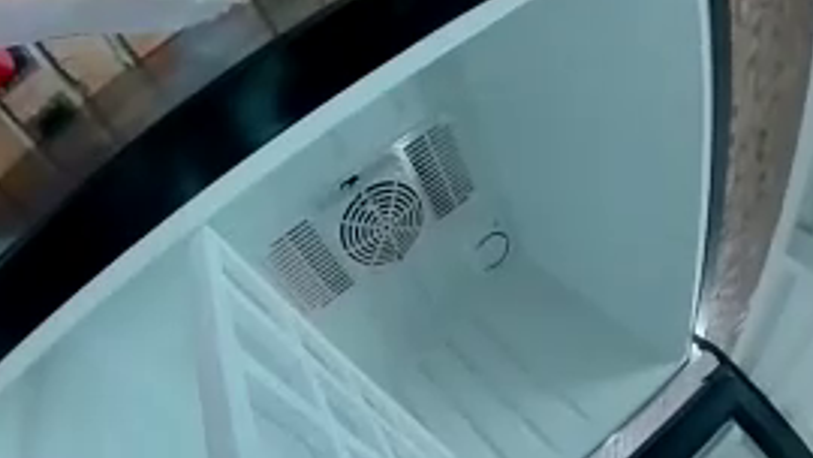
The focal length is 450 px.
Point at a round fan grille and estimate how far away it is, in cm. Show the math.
Position in the image: (383, 218)
Edges: (382, 182), (382, 263)
Size in the image = 263 - 182 = 81 px
Physical size ≈ 7.7 cm
Distance = focal length · physical size / size in the image = 450 · 7.7 / 81 = 42.8 cm
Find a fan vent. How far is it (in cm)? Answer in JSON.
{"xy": [302, 263], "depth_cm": 39.4}
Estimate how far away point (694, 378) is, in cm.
36.2
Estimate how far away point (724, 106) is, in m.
0.21
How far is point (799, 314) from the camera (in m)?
2.09
